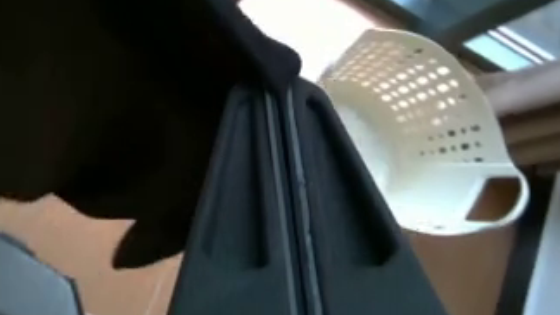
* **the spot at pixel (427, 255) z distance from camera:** 4.8 ft
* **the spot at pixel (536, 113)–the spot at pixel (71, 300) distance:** 3.4 ft
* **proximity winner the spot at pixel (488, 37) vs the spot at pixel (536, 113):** the spot at pixel (536, 113)
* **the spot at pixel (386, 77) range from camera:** 4.3 ft
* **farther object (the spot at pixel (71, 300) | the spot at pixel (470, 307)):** the spot at pixel (470, 307)
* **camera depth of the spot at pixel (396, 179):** 4.5 ft
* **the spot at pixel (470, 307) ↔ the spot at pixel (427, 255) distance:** 0.6 ft
